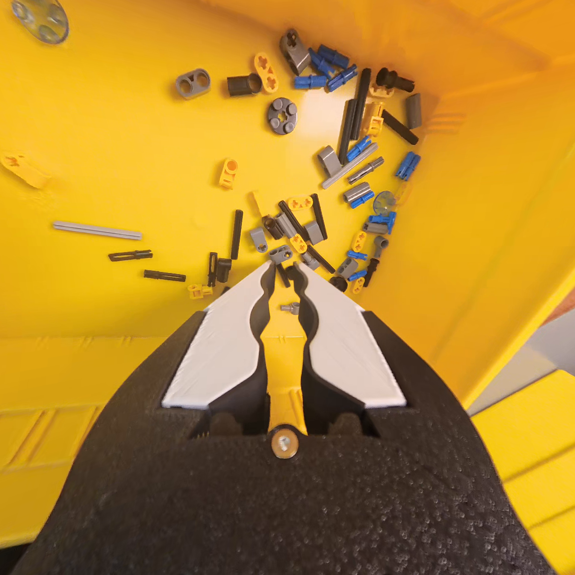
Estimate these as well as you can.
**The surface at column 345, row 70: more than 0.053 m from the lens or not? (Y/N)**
Y.

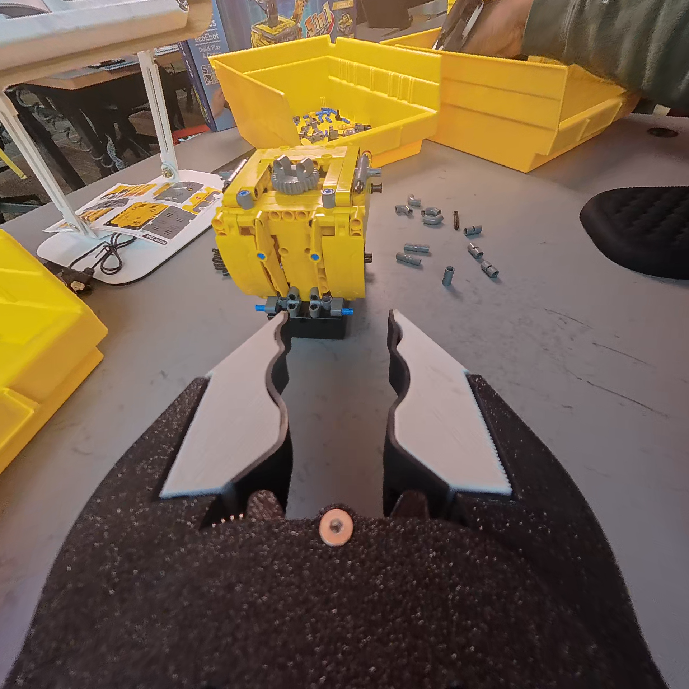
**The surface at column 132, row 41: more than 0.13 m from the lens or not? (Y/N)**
Y.

